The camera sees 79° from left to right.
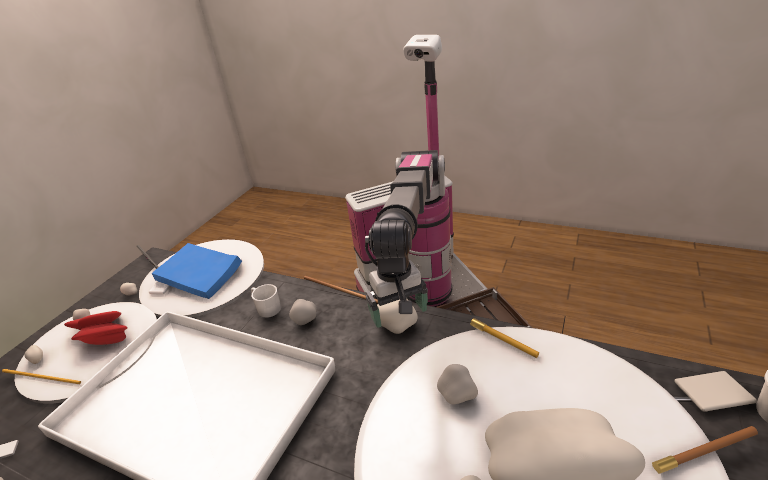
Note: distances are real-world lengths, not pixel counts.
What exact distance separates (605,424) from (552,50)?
2133 mm

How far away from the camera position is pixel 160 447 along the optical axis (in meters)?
1.12

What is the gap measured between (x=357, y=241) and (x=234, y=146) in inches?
78.53

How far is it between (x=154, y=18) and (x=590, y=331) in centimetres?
312.2

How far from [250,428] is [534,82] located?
2.31 m

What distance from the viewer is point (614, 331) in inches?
88.21

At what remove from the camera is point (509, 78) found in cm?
265.1

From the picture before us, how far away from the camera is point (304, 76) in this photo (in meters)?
3.19

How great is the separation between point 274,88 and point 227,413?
2680mm

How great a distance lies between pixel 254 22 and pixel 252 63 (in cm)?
28.5

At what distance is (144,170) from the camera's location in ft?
9.85

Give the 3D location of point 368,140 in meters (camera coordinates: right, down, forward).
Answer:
(-0.109, -0.700, 3.266)

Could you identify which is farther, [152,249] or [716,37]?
[716,37]

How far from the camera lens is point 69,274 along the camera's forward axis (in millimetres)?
2655

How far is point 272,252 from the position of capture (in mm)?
3118

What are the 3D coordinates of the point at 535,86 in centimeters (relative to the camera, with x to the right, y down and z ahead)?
(85.5, -86.6, 261.9)

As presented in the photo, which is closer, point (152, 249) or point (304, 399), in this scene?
point (304, 399)

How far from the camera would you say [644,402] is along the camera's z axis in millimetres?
1064

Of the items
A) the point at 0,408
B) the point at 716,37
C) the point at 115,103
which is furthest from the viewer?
the point at 115,103

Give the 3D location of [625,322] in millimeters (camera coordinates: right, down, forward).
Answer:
(1187, 405, 2280)

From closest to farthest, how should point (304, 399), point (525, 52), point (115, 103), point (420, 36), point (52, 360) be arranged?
1. point (304, 399)
2. point (52, 360)
3. point (420, 36)
4. point (525, 52)
5. point (115, 103)

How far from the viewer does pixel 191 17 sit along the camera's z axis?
10.365 ft

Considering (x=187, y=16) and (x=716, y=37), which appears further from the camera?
(x=187, y=16)
